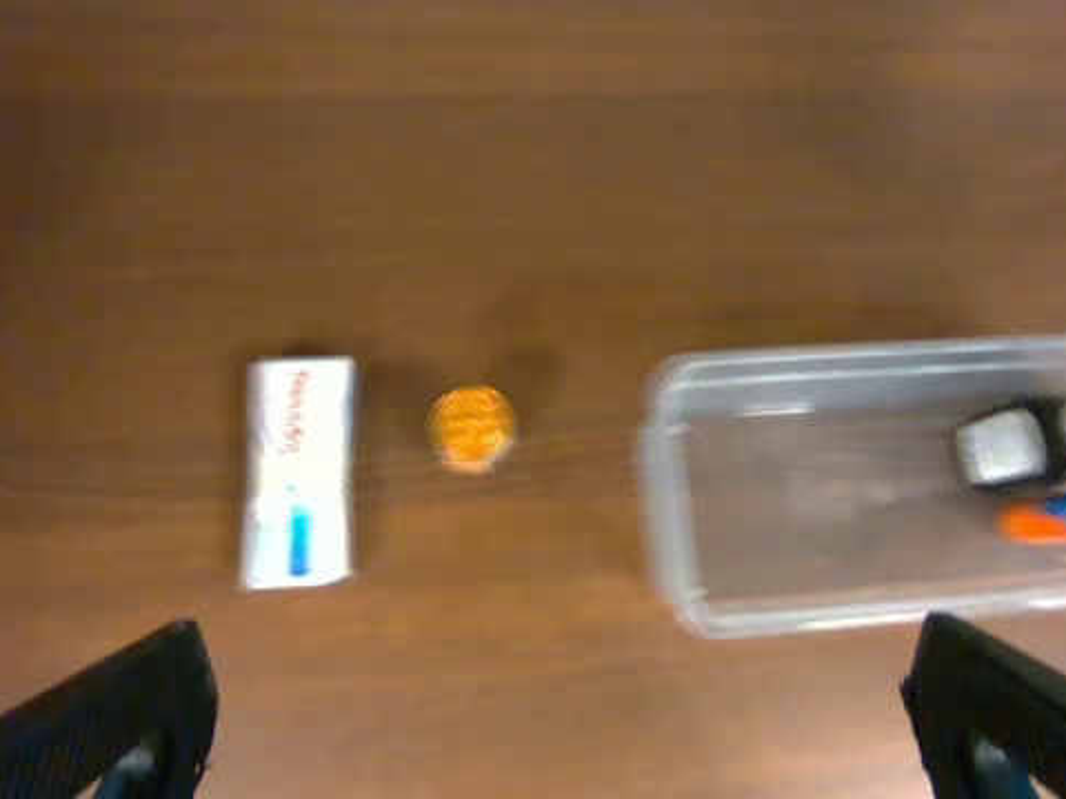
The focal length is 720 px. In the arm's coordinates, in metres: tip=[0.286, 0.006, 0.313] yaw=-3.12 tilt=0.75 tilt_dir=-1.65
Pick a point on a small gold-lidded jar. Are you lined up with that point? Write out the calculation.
Small gold-lidded jar: at (469, 420)
Going straight down, the gripper lands at: (508, 622)
Gap right in the picture: about -0.025 m
Gap up in the picture: about 0.103 m
Picture right, in the arm's axes = (cos(yaw), sin(yaw)) = (cos(-3.12), sin(-3.12)) = (-1.000, -0.022)
Picture up, in the arm's axes = (-sin(yaw), cos(yaw)) = (0.022, -1.000)
Move = gap right * picture right + gap up * picture up = -0.025 * (-1.000, -0.022) + 0.103 * (0.022, -1.000) = (0.027, -0.102) m
Target = tip + move = (0.286, 0.006) + (0.027, -0.102) = (0.313, -0.096) m
Length of the move = sqrt(0.027^2 + (-0.102)^2) = 0.106 m
Lined up (within 0.02 m)? 0.106 >= 0.02, so no
